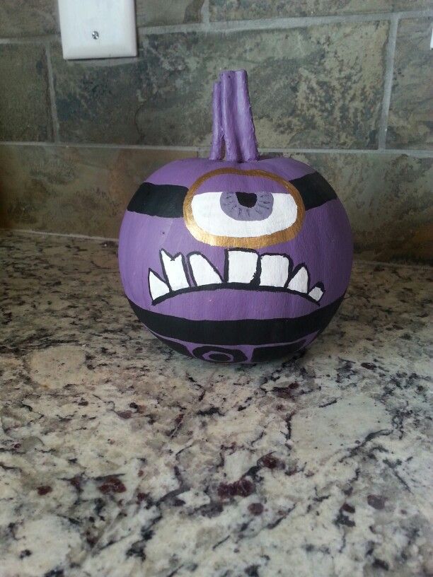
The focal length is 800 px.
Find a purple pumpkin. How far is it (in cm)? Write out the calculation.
Location: (235, 246)
Opposite edges: (227, 72), (240, 360)
Span in the image = sqrt((240 - 227)**2 + (360 - 72)**2) = 288 px
Actual span ~ 21.0 cm
Depth = focal length * actual span / span in the image = 800 * 21.0 / 288 = 58.3 cm
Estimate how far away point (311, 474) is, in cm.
52.1
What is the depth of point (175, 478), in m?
0.518
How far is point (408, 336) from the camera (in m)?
0.702
